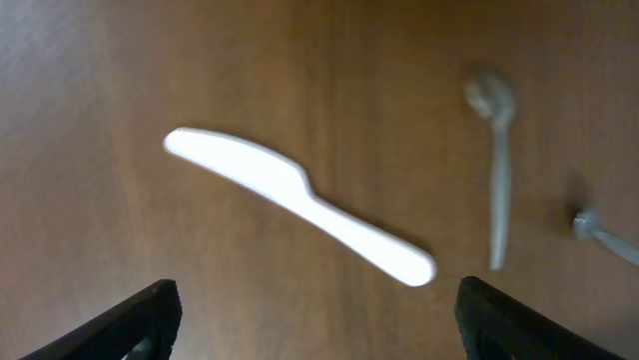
Input: What lateral offset separates the metal spoon located at column 489, row 89 from the gripper's fingertips?
Output: right: 0.109 metres
Input: How far does the camera sit from the metal spoon located at column 489, row 89?
Output: 0.207 metres
